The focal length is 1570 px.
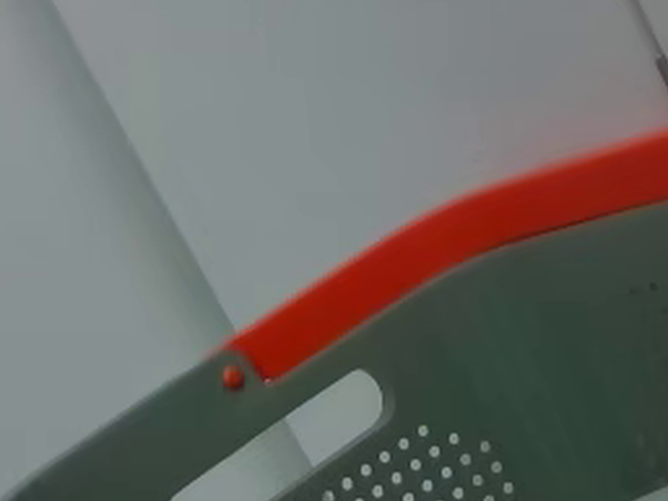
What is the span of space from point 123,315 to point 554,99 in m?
0.35

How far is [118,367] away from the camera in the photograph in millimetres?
881

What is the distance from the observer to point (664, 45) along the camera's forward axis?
568 millimetres

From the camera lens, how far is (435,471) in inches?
25.64

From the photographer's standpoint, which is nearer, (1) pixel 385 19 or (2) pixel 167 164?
(1) pixel 385 19

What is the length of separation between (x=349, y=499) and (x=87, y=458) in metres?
0.12

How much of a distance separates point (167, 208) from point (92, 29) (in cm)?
10.5

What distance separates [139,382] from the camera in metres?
0.89

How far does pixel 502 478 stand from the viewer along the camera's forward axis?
2.164 feet

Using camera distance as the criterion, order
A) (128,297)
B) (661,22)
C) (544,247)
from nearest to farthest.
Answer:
(661,22)
(544,247)
(128,297)

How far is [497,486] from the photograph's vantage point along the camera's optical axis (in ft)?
2.16

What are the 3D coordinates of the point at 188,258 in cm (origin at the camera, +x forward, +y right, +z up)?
(90.2, -8.4, -0.4)

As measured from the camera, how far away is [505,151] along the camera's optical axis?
2.143ft

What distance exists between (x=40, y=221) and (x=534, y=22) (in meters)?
0.36

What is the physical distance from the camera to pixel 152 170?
863 millimetres

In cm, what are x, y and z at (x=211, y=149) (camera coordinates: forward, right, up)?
(81.3, -6.3, 5.2)

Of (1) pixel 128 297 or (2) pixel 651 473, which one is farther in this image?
(1) pixel 128 297

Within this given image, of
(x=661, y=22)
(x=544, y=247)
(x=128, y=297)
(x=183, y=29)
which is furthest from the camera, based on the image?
(x=128, y=297)

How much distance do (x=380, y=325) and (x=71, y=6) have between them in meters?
0.29

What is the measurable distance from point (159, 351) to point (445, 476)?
0.28 meters

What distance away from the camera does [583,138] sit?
0.62 m

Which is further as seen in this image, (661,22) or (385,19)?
(385,19)

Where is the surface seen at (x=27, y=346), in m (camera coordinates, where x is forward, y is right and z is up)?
(0.860, -0.169, -0.053)
